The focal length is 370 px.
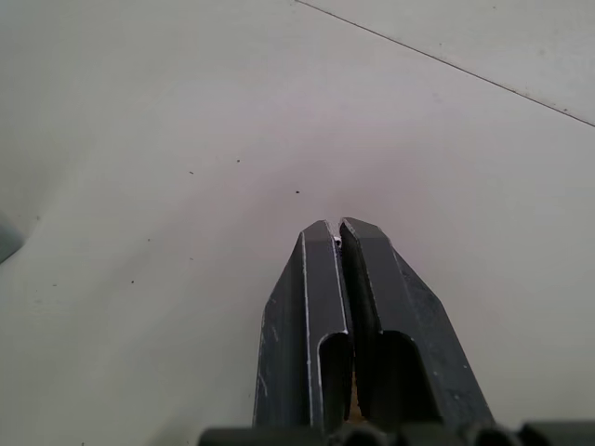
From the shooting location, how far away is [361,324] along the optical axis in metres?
0.065

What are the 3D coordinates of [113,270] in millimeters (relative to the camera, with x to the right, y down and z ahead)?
(-64, 18, 125)

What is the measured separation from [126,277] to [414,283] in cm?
9.7

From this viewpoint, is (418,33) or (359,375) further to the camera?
(418,33)

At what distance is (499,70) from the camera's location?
16.9cm

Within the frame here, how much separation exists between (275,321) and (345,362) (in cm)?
1.4

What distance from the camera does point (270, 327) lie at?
0.209ft

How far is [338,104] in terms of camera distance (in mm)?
161

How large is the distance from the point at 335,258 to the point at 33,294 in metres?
0.111

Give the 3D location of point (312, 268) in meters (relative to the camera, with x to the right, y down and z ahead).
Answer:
(0.003, 0.009, 0.071)

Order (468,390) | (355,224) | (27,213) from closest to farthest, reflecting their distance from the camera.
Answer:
(468,390)
(355,224)
(27,213)

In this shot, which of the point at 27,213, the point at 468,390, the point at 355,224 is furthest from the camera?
the point at 27,213

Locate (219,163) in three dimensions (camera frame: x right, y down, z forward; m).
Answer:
(-0.031, -0.023, 0.146)

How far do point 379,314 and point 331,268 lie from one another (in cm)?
1.4

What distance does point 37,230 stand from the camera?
0.136m

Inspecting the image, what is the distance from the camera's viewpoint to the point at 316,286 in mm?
68

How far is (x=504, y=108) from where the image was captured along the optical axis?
156 millimetres

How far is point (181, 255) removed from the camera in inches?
4.92

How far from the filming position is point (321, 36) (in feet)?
0.620

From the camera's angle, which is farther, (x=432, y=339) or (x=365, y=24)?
(x=365, y=24)

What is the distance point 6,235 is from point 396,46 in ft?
0.617

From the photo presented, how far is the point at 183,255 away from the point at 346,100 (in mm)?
97
